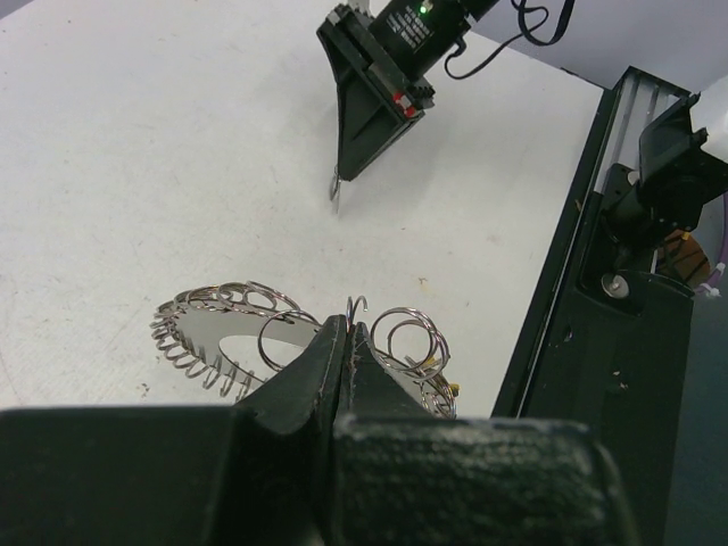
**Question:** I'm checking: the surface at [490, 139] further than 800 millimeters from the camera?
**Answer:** No

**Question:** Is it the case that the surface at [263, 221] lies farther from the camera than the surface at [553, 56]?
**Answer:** No

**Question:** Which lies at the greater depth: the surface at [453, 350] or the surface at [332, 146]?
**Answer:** The surface at [332, 146]

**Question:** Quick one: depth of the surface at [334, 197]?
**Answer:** Around 471 millimeters

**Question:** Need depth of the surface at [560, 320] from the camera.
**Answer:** Around 443 millimeters

